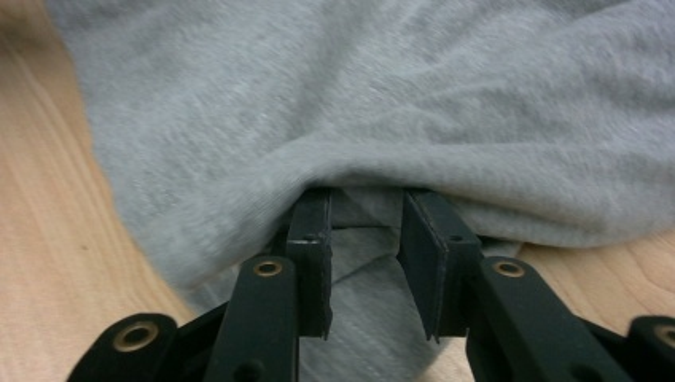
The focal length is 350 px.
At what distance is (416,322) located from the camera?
12.1cm

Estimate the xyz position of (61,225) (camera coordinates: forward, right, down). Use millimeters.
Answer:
(141, -113, 14)

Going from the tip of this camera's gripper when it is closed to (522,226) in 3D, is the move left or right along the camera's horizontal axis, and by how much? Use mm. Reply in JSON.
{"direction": "right", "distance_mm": 46}

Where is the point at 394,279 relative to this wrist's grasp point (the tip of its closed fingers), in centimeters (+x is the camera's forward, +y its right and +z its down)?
(0.9, 1.1, 2.5)

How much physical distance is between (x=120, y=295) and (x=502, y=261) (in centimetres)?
13.0

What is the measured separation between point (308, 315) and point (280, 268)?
1.4 cm

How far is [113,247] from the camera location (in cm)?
13.6

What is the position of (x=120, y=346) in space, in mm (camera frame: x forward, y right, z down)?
(56, -35, 25)

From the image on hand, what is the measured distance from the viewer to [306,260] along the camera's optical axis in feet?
0.25

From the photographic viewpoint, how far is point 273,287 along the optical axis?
6.5cm

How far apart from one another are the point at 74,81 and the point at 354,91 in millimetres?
146

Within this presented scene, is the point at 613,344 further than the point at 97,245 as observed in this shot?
No

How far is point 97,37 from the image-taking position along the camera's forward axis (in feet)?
0.62

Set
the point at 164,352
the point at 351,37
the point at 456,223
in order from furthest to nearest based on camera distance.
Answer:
the point at 351,37 → the point at 456,223 → the point at 164,352

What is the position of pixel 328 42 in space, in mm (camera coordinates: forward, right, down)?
(164, -4, -70)

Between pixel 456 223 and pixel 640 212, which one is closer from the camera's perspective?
pixel 456 223

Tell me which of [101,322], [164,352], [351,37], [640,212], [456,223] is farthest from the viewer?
[351,37]

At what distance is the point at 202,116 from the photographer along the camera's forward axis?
14.2 centimetres

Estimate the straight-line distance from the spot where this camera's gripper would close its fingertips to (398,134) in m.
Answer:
0.03

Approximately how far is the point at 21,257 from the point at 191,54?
116mm

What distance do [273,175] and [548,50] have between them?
11.1 cm

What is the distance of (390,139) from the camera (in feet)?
0.38

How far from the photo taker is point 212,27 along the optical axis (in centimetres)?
18.6

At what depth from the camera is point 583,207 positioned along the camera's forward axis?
0.314 feet

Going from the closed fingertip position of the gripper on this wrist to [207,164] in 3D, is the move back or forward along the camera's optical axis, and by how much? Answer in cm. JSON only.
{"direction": "forward", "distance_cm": 2.2}

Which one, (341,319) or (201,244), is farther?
(341,319)

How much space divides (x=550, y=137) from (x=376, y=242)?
0.235ft
